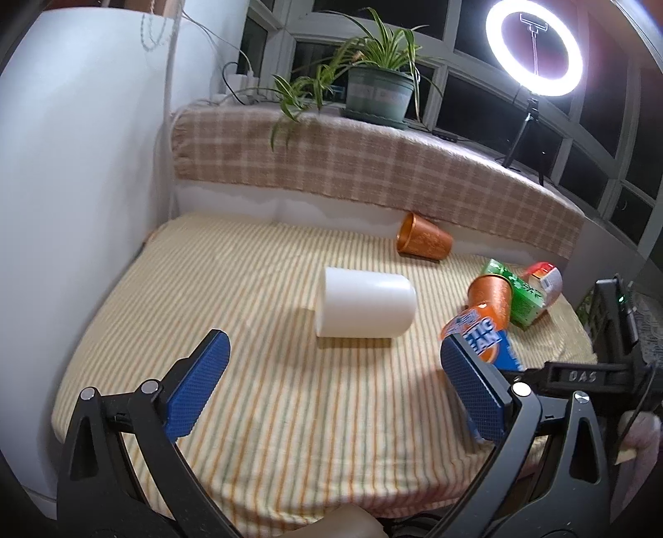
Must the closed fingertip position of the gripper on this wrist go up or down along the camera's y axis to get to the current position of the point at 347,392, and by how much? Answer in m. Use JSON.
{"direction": "down", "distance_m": 0.087}

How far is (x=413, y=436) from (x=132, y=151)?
1.722 ft

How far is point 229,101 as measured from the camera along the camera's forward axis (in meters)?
0.46

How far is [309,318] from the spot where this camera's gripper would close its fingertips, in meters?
0.16

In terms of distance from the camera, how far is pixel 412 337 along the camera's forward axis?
283mm

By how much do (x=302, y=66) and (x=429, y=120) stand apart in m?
0.62

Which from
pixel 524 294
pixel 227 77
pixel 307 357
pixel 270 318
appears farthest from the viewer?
pixel 227 77

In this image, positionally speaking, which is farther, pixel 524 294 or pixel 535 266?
pixel 535 266

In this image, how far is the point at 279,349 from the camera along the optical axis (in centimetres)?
24.3

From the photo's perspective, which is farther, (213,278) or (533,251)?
(533,251)

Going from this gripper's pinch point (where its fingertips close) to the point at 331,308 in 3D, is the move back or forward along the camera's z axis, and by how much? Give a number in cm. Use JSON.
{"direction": "forward", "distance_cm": 9.5}

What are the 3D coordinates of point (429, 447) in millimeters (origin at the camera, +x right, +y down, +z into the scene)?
(88, 168, 173)

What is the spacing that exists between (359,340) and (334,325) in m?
0.05

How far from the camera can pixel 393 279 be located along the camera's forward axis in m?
0.25

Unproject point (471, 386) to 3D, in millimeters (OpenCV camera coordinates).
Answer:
(51, 46, 76)

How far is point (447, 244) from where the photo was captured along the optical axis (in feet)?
1.31

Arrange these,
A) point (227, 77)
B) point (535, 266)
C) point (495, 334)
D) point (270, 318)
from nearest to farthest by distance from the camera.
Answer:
point (495, 334)
point (270, 318)
point (535, 266)
point (227, 77)

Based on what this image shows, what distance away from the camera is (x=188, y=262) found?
0.32m

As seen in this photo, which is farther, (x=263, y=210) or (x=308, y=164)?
(x=263, y=210)

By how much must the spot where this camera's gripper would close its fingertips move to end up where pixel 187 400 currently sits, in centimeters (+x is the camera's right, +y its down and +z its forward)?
(-4.9, 1.3, -6.3)

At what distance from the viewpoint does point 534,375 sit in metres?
0.12

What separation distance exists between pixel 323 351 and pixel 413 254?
0.26 m

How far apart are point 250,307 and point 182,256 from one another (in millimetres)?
146

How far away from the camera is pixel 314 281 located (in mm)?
336

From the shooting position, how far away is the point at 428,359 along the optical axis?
258 mm

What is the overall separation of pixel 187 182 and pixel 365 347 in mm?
424

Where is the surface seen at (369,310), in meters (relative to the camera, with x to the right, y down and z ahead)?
(0.034, 0.045, 0.233)
